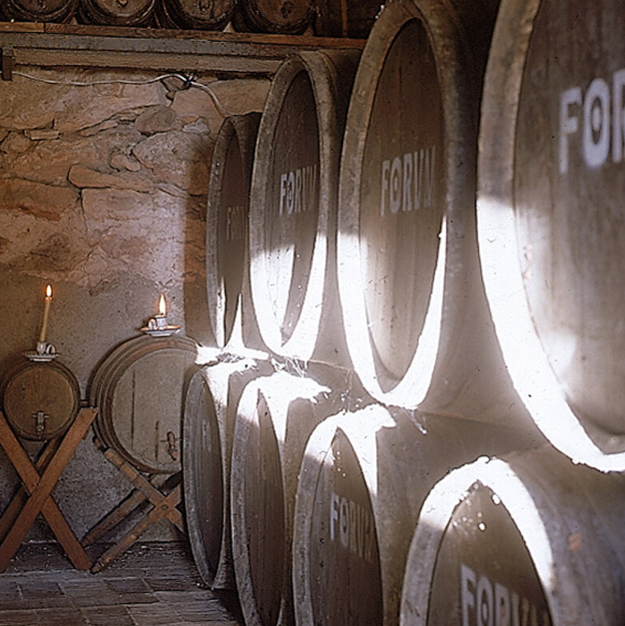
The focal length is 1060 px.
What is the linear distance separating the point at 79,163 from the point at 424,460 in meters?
3.44

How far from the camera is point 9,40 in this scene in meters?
4.68

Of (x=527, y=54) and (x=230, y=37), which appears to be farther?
(x=230, y=37)

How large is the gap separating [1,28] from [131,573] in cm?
245

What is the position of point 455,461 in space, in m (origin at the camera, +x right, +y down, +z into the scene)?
(0.28, 0.29, 2.05)

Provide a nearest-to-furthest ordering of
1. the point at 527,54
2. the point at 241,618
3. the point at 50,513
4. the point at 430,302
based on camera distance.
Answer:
the point at 527,54 < the point at 430,302 < the point at 241,618 < the point at 50,513

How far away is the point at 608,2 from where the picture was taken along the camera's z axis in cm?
136

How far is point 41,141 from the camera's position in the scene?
506 centimetres

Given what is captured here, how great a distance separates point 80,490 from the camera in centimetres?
511

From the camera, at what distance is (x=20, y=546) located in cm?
493

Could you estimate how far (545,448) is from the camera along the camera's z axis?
5.12 feet

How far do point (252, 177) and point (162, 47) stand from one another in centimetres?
154

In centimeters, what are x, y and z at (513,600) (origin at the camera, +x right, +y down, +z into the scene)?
(30, 42, 156)

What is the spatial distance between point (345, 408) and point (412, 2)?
3.19ft

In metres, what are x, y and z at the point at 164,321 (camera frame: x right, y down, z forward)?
(-0.71, 0.04, 5.04)

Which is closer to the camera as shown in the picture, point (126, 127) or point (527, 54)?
point (527, 54)

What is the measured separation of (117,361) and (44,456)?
56 cm

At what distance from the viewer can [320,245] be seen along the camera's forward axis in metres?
2.60

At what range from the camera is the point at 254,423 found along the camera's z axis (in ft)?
11.2

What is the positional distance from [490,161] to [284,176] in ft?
5.84

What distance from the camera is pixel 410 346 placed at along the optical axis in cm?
205

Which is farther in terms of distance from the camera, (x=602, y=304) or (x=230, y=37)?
(x=230, y=37)

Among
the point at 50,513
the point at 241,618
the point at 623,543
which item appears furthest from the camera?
the point at 50,513
